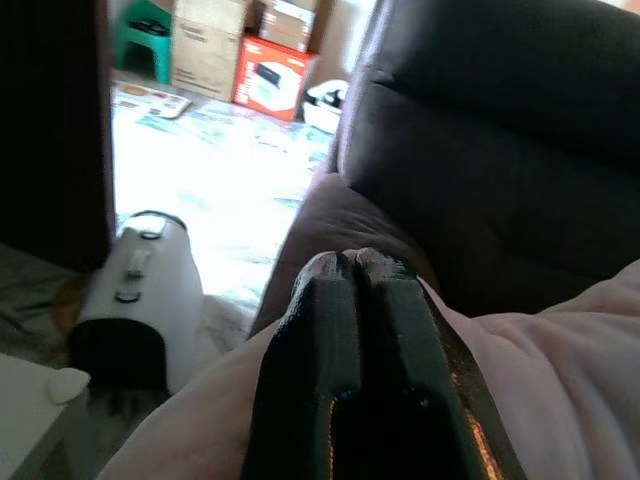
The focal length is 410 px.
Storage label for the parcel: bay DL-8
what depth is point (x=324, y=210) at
Point (x=324, y=210) sits about 64.0 cm away.
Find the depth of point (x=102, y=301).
That's 80.1 cm.
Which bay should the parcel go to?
Bay DL-8
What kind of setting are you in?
A room inside a home
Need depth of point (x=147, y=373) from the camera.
Point (x=147, y=373) sits about 87.1 cm away.
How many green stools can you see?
I can see one green stool.
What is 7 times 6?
42
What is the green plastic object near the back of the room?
It looks like a small plastic stool.
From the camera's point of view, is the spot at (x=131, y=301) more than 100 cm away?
No
